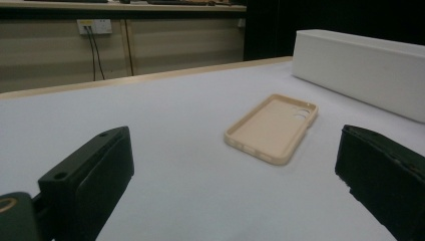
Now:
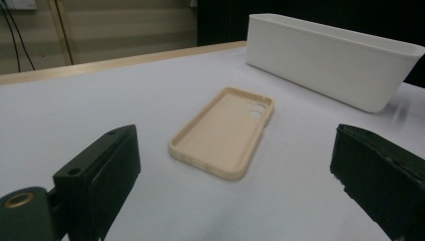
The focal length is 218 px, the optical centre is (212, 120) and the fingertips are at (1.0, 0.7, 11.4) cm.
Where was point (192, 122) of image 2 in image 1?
[243, 119]
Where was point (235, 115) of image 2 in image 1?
[280, 117]
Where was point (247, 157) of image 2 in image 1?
[291, 148]
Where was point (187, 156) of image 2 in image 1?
[240, 143]
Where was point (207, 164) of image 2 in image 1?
[257, 149]
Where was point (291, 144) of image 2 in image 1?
[333, 143]
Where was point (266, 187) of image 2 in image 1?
[307, 173]
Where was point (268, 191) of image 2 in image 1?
[309, 176]
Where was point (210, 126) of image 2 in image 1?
[259, 123]
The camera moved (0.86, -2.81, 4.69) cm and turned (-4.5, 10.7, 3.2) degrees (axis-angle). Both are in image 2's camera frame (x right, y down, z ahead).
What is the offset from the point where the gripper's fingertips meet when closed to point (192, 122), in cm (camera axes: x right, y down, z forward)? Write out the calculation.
Same point in image 1: (243, 119)
Lens distortion: small
Without the rotation = (243, 119) rotated by (4.5, -10.7, -3.2) degrees = (202, 101)
Parallax in y = 101 - 122 = -21 px
Pixels from centre = 101 - 120 = -19 px
Depth = (focal length * move down - pixels from centre * move ahead) / parallax = (218 * (-2.81) - (-19) * 4.69) / (-21) = (-612.58 - (-89.11)) / (-21) = -523.47 / (-21) = 24.9 cm
Right of the camera = (x - centre x) * depth / focal length = (192 - 212) * 24.9 / 218 = -2.3 cm
Down from the camera = (y - centre y) * depth / focal length = (122 - 120) * 24.9 / 218 = 0.2 cm
Offset = (right, down, depth) - fingertips = (-2.3, 0.2, 24.9) - (1.0, 0.7, 11.4) = (-3.3, -0.5, 13.5) cm
Would the fingertips close on that exact spot? no
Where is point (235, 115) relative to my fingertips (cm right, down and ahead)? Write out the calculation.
Same point in image 1: (280, 117)
Lens distortion: small
Without the rotation = (280, 117) rotated by (4.5, -10.7, -3.2) degrees = (237, 98)
Parallax in y = 98 - 115 = -17 px
Pixels from centre = 98 - 120 = -22 px
Depth = (focal length * move down - pixels from centre * move ahead) / parallax = (218 * (-2.81) - (-22) * 4.69) / (-17) = (-612.58 - (-103.18)) / (-17) = -509.4 / (-17) = 30.0 cm
Right of the camera = (x - centre x) * depth / focal length = (235 - 212) * 30.0 / 218 = 3.2 cm
Down from the camera = (y - centre y) * depth / focal length = (115 - 120) * 30.0 / 218 = -0.7 cm
Offset = (right, down, depth) - fingertips = (3.2, -0.7, 30.0) - (1.0, 0.7, 11.4) = (2.2, -1.4, 18.6) cm
Would the fingertips close on that exact spot? no
